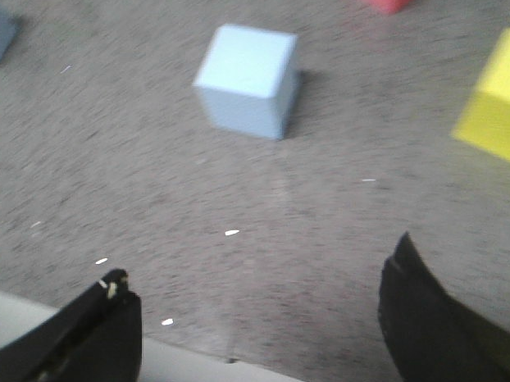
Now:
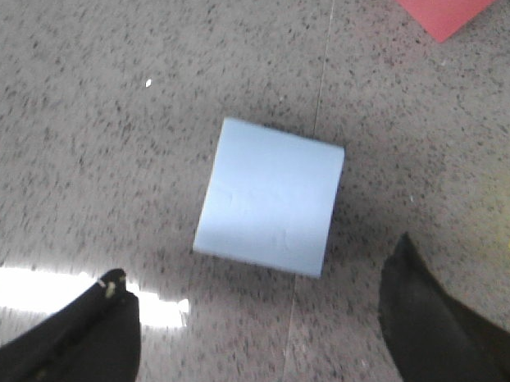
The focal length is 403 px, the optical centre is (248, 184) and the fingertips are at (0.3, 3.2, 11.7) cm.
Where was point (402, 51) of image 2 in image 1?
[361, 21]
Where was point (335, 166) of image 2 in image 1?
[287, 44]
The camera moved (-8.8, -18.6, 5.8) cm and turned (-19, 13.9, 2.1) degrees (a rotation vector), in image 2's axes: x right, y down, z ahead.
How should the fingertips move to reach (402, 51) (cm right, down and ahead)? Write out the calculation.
In image 1: (361, 21)
Lens distortion: small
Without the rotation = (361, 21) rotated by (19, -13.9, -2.1) degrees = (263, -158)
Parallax in y = -158 - 51 = -209 px
Pixels from centre = -158 - 184 = -342 px
Depth = (focal length * move down - pixels from centre * move ahead) / parallax = (403 * (-18.6) - (-342) * 5.8) / (-209) = (-7495.8 - (-1983.6)) / (-209) = -5512.2 / (-209) = 26.4 cm
Right of the camera = (x - centre x) * depth / focal length = (402 - 248) * 26.4 / 403 = 10.1 cm
Down from the camera = (y - centre y) * depth / focal length = (51 - 184) * 26.4 / 403 = -8.7 cm
From the fingertips = (right, down, depth) - fingertips = (10.1, -8.7, 26.4) - (0.3, 3.2, 11.7) = (9.8, -11.9, 14.7) cm
Would closing now pinch that exact spot? no
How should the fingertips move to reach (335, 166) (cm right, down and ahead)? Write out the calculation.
In image 1: (287, 44)
Lens distortion: small
Without the rotation = (287, 44) rotated by (19, -13.9, -2.1) degrees = (177, -135)
Parallax in y = -135 - 166 = -301 px
Pixels from centre = -135 - 184 = -319 px
Depth = (focal length * move down - pixels from centre * move ahead) / parallax = (403 * (-18.6) - (-319) * 5.8) / (-301) = (-7495.8 - (-1850.2)) / (-301) = -5645.6 / (-301) = 18.8 cm
Right of the camera = (x - centre x) * depth / focal length = (335 - 248) * 18.8 / 403 = 4.1 cm
Down from the camera = (y - centre y) * depth / focal length = (166 - 184) * 18.8 / 403 = -0.8 cm
From the fingertips = (right, down, depth) - fingertips = (4.1, -0.8, 18.8) - (0.3, 3.2, 11.7) = (3.8, -4.0, 7.1) cm
Would closing now pinch that exact spot? no
